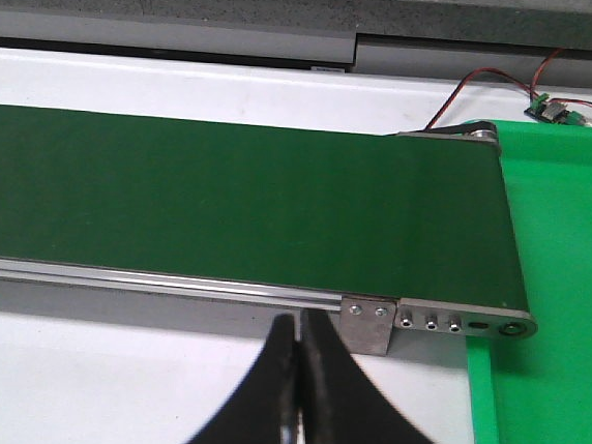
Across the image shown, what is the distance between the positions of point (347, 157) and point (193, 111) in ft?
0.705

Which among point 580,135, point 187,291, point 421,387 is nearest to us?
point 187,291

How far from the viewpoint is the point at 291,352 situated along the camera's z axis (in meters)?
0.093

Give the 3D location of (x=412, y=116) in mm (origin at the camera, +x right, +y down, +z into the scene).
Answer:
(118, -107, 517)

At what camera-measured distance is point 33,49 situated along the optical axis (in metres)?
0.596

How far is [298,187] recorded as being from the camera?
36.1 centimetres

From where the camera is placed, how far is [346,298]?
0.307 m

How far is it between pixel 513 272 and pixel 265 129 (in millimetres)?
206

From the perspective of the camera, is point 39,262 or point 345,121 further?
point 345,121

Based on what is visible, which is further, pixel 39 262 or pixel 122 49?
pixel 122 49

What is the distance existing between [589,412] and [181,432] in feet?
0.838

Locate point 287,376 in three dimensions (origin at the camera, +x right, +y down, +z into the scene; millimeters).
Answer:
(-1, 26, 86)

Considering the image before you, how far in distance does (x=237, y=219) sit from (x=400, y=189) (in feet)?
0.381

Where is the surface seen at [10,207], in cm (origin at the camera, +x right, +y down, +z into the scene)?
(-19.3, -1.0, 34.9)

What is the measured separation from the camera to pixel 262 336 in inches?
14.37

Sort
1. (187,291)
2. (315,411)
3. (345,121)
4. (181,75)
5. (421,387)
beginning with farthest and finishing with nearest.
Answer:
(181,75) → (345,121) → (421,387) → (187,291) → (315,411)

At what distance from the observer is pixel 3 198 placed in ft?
1.164

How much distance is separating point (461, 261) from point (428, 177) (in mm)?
74

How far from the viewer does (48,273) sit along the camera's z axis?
326mm

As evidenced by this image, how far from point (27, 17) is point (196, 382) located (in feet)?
1.480

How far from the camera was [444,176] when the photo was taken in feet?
1.206

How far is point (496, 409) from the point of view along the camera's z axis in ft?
1.070

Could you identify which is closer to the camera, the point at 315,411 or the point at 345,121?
the point at 315,411
